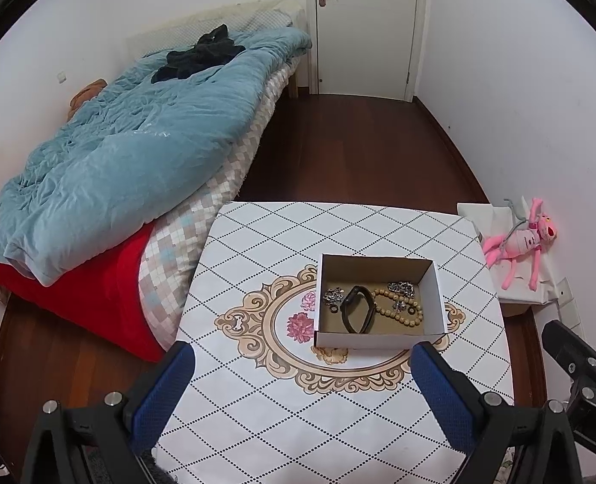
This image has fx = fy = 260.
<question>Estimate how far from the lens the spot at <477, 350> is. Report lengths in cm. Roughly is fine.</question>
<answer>~33 centimeters</answer>
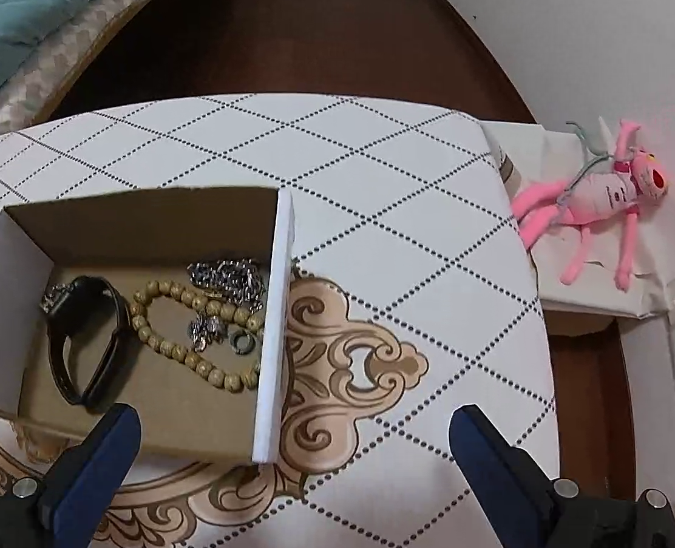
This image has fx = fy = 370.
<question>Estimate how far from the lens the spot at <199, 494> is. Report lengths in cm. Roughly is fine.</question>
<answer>~16 centimeters</answer>
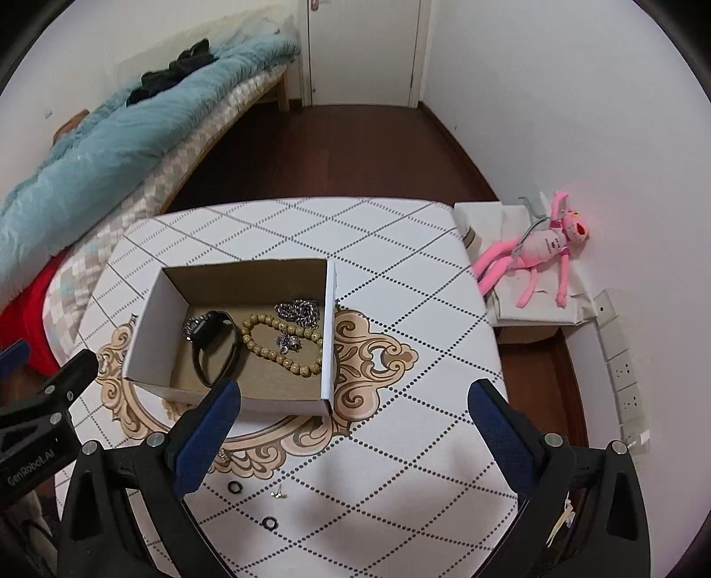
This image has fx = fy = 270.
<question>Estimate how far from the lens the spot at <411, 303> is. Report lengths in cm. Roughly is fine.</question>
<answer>~29 centimeters</answer>
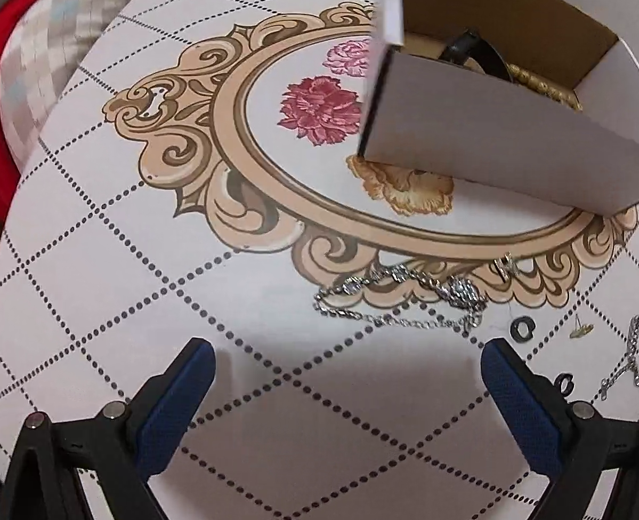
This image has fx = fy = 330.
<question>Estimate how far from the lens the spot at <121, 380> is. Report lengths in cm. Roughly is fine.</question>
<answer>~12 centimeters</answer>
